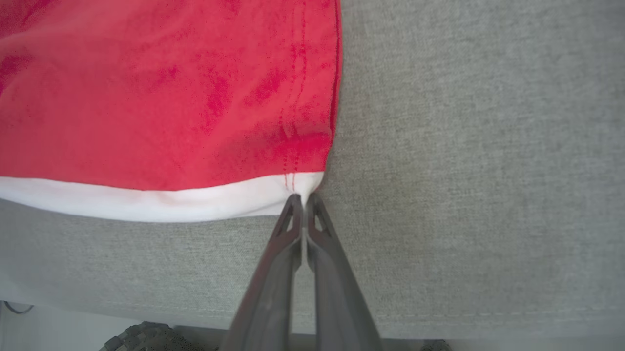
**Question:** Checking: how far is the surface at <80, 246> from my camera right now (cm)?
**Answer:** Approx. 13.5 centimeters

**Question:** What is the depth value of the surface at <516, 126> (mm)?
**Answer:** Approx. 82 millimeters

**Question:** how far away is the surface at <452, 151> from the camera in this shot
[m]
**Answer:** Approx. 0.087 meters

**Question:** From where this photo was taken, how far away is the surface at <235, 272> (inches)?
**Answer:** Approx. 4.6 inches

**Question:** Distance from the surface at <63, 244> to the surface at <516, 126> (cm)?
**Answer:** Approx. 24.0 centimeters

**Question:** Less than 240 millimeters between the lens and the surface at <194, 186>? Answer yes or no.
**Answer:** Yes

